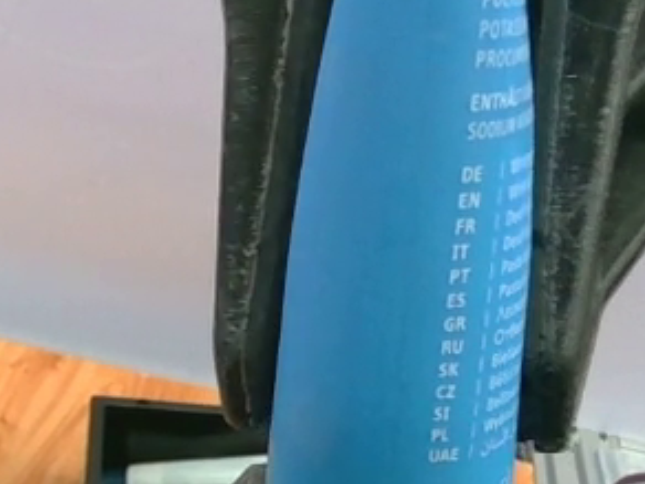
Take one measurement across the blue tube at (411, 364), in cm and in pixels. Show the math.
Actual size ≈ 2.3 cm
Opposite edges: (278, 354), (518, 373)
Size in pixels = √((518 - 278)² + (373 - 354)²) = 241 px
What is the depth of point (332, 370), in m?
0.088
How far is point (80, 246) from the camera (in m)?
0.835
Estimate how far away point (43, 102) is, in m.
0.770
